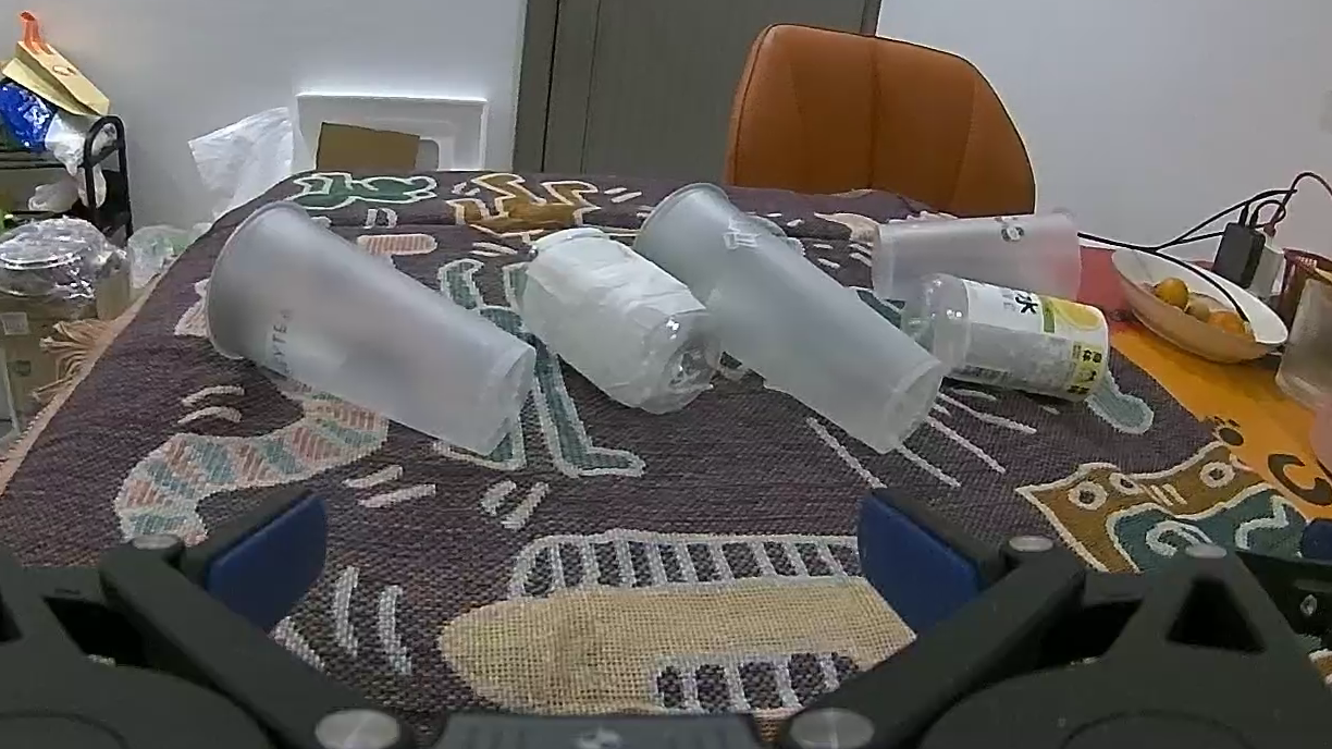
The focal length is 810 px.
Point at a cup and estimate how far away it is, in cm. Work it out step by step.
Location: (311, 308)
Endpoints: (332, 393), (404, 274)
Size in pixels = sqrt((404 - 332)^2 + (393 - 274)^2) = 139 px
Real size ≈ 6.5 cm
Distance = focal length * real size / size in pixels = 810 * 6.5 / 139 = 37.9 cm
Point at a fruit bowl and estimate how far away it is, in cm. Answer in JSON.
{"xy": [1260, 338], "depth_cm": 58.1}
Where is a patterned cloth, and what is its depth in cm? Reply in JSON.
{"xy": [619, 560], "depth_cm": 31.0}
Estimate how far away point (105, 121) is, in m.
1.597
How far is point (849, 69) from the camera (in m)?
1.012
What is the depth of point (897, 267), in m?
0.558
